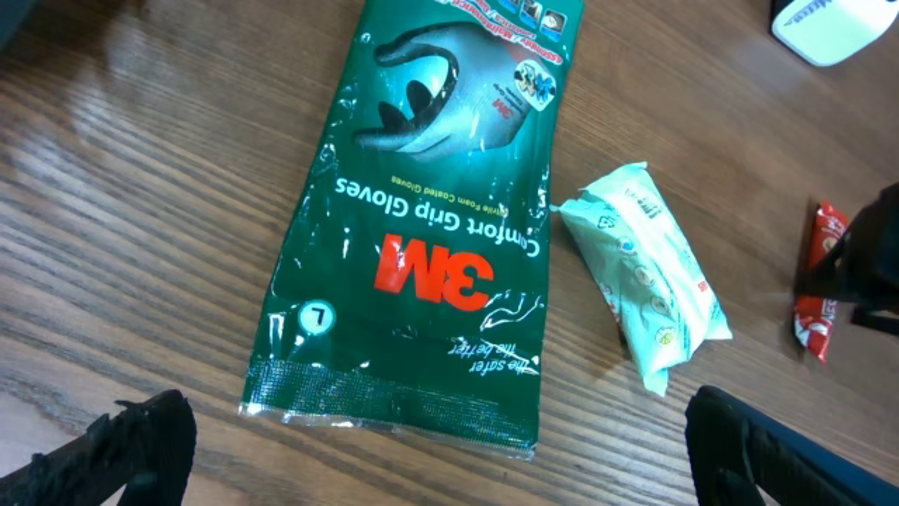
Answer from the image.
For alignment with the green glove pack @ x=398, y=349, the direction of travel is left.
Relative to the gripper, the pale green packet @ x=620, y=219 is on the right.
The green glove pack @ x=398, y=349 has a depth from the camera of 21.2cm.
Measured from the camera, the pale green packet is 25.3cm away.
